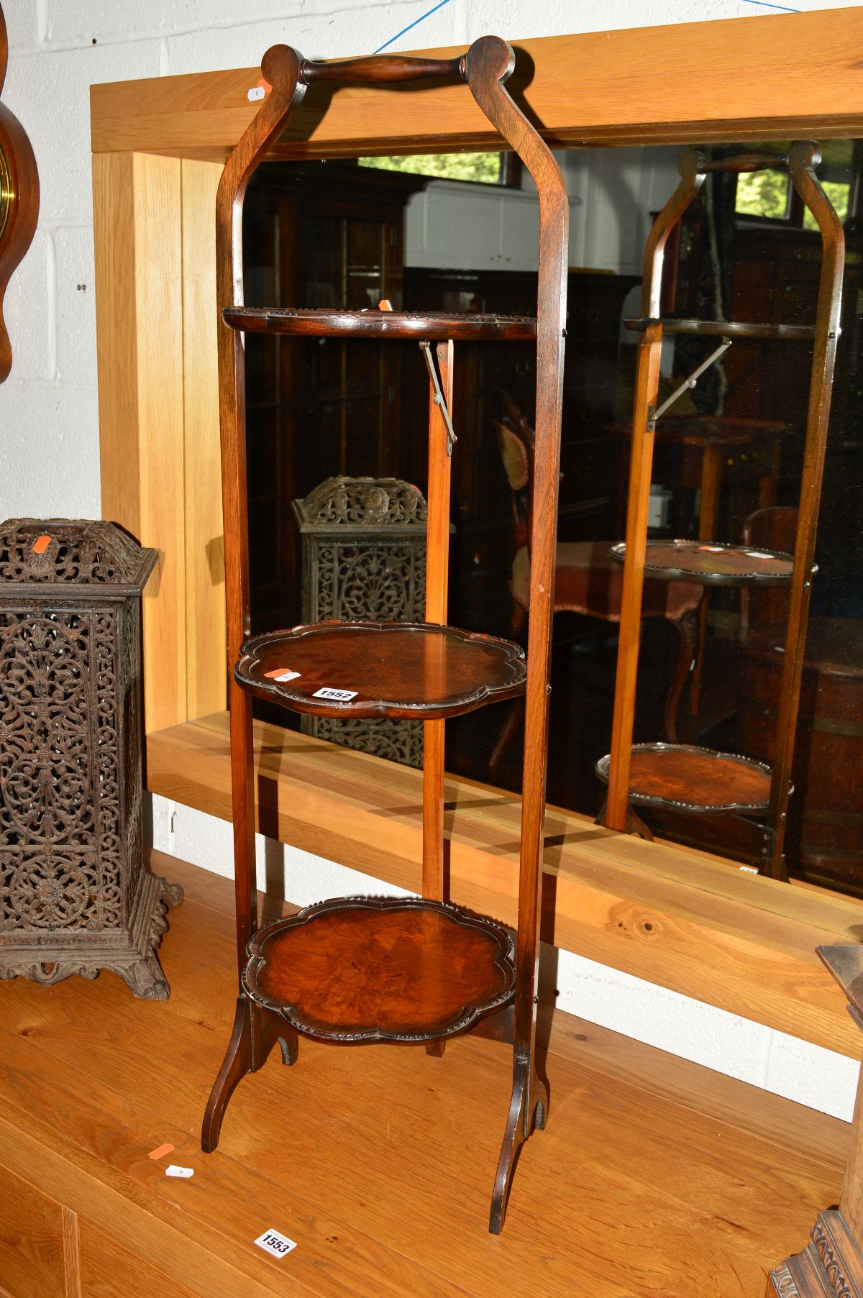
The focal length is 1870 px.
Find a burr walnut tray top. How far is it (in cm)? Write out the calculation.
Pixel: (378, 322)
Edge pixels: (222, 317), (533, 330)
Apparent span = √((533 − 222)² + (330 − 317)²) = 311 px
Real span ≈ 25.5 cm
Depth = focal length × real span / apparent span = 1870 × 25.5 / 311 = 153.3 cm
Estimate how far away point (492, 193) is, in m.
1.965
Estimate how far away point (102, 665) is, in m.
1.851
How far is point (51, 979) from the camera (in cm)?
192.1
